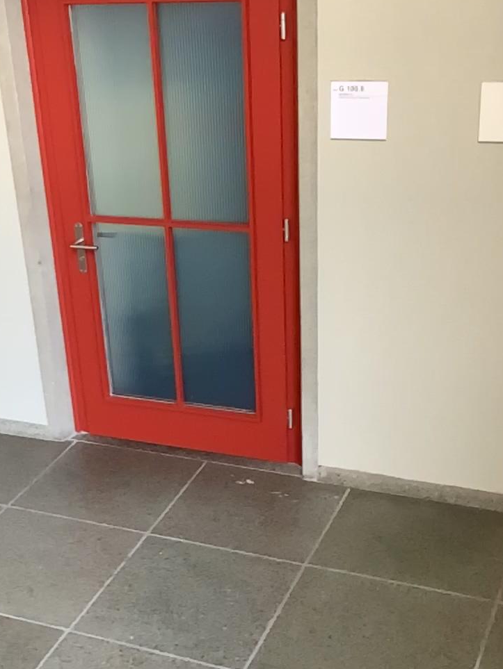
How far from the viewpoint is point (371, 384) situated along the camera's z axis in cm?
465

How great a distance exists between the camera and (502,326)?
435 centimetres

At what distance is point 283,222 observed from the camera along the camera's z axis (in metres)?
4.53

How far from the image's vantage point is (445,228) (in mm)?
4280

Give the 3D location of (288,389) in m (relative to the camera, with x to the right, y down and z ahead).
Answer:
(0.16, 0.24, 4.82)

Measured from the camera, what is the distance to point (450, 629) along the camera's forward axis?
3.91 metres

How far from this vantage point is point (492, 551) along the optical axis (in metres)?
4.35

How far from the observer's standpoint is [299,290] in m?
4.58

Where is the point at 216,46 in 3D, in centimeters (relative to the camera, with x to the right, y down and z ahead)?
(-14, -112, 442)

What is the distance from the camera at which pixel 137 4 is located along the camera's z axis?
14.5ft

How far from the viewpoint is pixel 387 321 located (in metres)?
4.51

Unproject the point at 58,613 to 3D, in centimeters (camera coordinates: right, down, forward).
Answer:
(-72, 104, 404)

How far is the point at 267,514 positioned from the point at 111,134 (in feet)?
5.73
